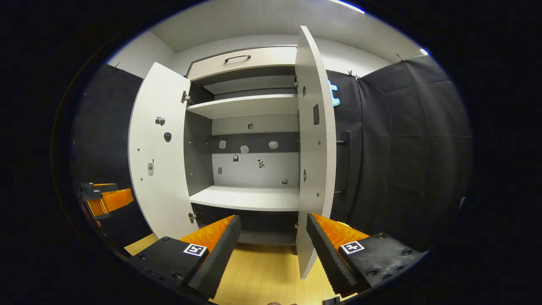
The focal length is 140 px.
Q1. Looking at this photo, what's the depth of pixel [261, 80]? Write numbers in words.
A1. Fifty-eight centimetres.

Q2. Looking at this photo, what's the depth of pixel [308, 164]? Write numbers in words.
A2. Thirty centimetres.

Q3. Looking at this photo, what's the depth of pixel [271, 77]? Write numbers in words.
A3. Fifty-five centimetres.

